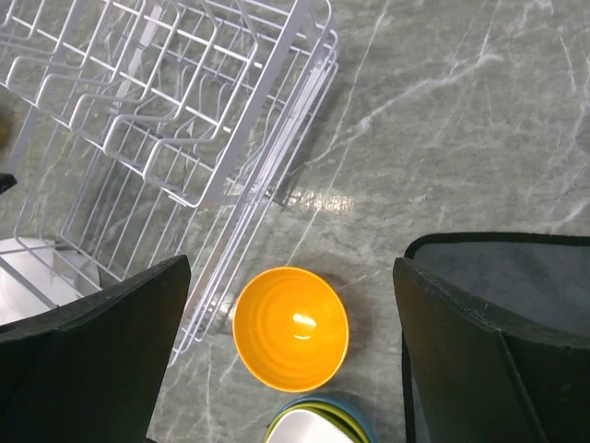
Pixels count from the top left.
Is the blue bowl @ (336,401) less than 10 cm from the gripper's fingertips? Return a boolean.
false
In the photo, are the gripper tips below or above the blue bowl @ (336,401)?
above
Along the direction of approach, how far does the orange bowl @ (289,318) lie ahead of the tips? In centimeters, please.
9.4 cm
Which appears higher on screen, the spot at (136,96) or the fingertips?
the spot at (136,96)
